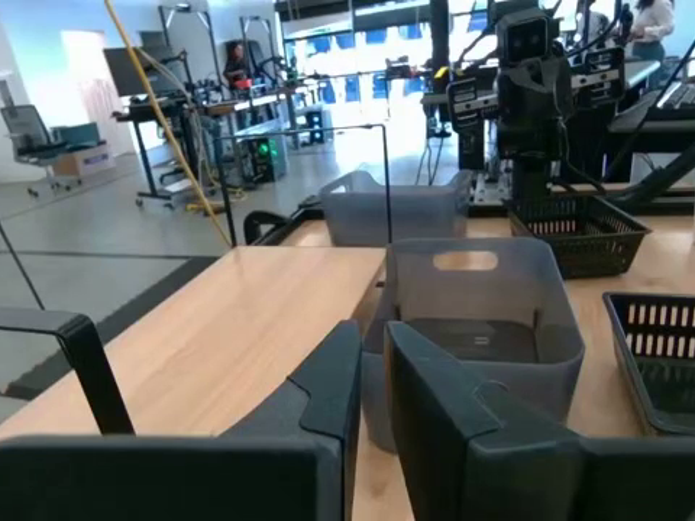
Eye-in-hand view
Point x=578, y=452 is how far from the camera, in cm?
3.6 centimetres.
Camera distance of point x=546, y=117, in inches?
20.8 inches.
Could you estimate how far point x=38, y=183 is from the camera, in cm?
450.6 centimetres.
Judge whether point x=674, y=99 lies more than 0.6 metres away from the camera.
Yes.
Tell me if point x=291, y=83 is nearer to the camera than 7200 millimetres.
Yes.
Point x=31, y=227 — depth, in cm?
398.8 centimetres.
